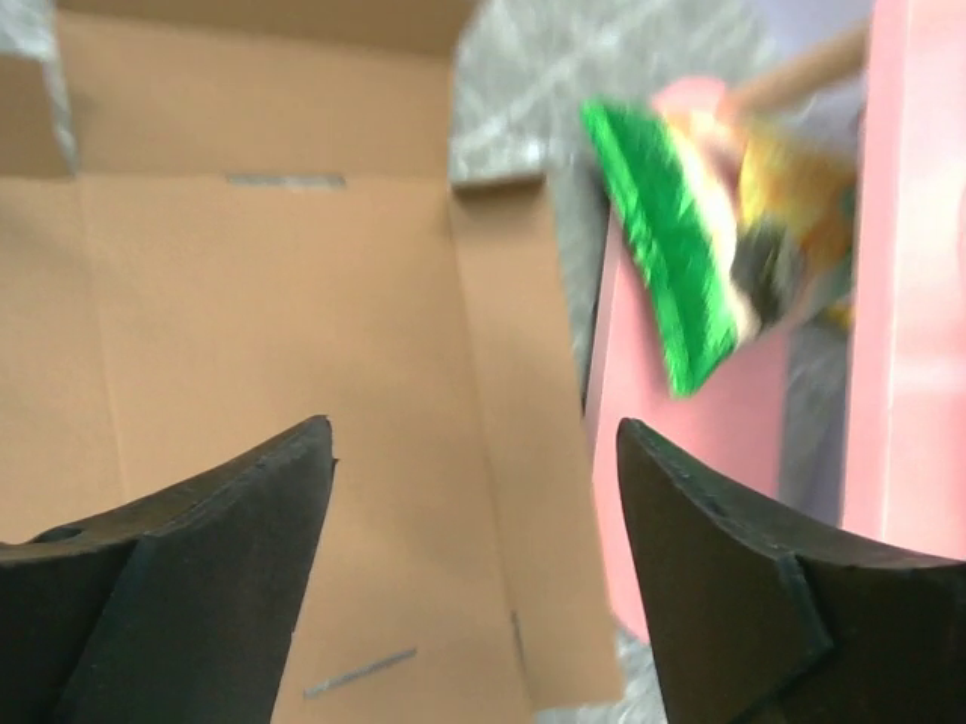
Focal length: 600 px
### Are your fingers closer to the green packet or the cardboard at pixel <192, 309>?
The cardboard

